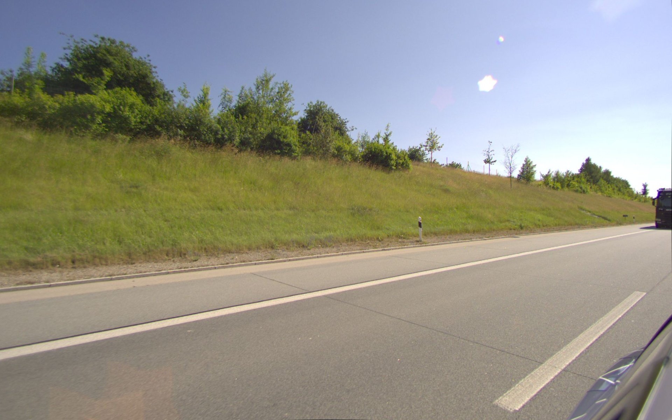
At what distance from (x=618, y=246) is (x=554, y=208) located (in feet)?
83.8

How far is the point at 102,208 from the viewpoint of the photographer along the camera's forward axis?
35.5 feet

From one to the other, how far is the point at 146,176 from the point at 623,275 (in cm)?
1531

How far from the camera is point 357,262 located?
9691mm

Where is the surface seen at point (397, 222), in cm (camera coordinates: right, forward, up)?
(341, 1786, -82)

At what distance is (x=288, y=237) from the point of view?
1260 centimetres

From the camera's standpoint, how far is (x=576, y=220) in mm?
33365

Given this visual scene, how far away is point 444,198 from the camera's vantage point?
2428 centimetres

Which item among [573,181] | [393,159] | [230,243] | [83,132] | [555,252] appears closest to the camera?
[230,243]

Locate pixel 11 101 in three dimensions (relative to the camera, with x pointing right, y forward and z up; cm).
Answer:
(-1299, 1409, 407)

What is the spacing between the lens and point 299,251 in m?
11.7

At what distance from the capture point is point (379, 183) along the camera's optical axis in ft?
75.4

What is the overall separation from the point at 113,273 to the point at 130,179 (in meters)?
6.56

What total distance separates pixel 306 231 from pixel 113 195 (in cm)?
674

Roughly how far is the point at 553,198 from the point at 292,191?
40.1 m

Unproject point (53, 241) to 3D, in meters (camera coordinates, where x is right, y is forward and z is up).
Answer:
(-6.86, 8.56, -0.84)

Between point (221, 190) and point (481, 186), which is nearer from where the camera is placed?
point (221, 190)

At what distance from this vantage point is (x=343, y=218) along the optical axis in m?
16.3

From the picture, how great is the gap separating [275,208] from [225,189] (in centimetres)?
227

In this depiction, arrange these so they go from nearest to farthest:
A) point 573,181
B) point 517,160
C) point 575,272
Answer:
point 575,272 → point 517,160 → point 573,181

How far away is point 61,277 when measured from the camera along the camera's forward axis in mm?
7343

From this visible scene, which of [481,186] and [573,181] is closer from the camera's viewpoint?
[481,186]
